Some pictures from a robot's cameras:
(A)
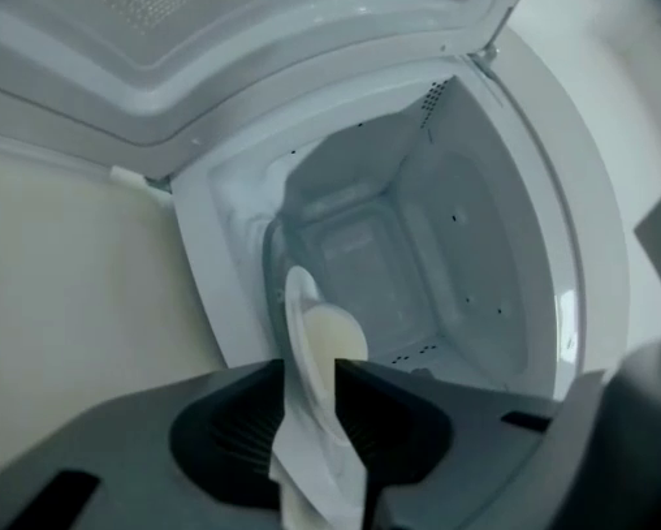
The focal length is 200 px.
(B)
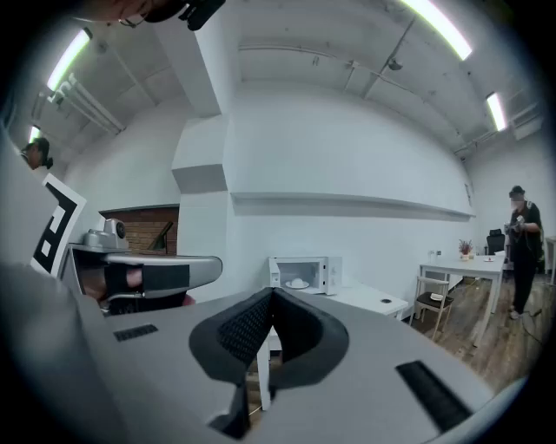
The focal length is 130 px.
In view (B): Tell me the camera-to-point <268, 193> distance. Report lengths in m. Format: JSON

{"value_m": 1.001}

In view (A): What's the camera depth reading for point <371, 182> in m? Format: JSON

{"value_m": 0.285}

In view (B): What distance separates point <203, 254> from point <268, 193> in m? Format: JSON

{"value_m": 0.656}

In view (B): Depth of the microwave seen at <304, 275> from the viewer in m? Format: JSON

{"value_m": 0.998}

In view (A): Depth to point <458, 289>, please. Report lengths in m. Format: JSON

{"value_m": 0.248}

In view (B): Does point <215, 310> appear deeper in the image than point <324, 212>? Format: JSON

{"value": false}

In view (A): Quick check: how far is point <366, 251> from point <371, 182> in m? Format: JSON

{"value_m": 0.118}

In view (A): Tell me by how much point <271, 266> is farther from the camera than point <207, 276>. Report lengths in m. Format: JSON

{"value_m": 0.049}

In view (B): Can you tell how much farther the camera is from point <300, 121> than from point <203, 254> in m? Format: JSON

{"value_m": 0.256}

